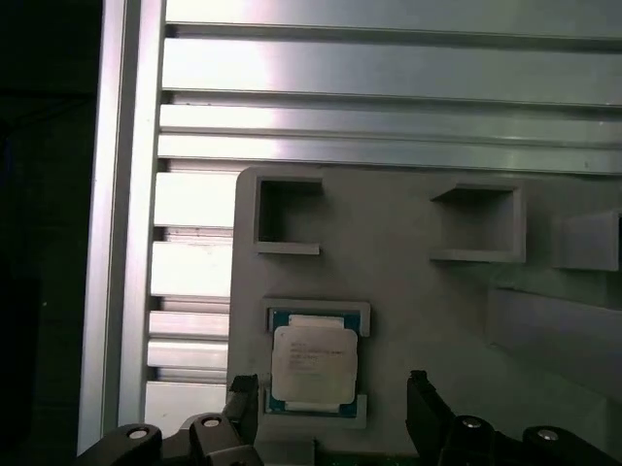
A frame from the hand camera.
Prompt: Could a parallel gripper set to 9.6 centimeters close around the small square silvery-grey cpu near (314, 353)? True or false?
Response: true

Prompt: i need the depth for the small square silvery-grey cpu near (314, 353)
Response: Looks like 20 centimeters.

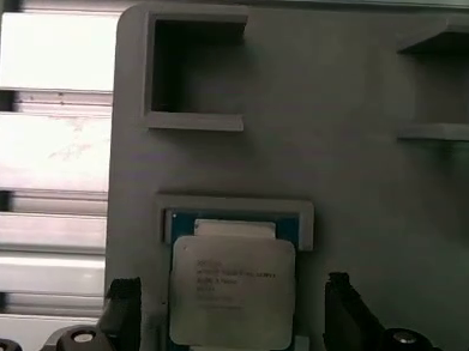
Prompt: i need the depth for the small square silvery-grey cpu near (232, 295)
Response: Looks like 16 centimeters.

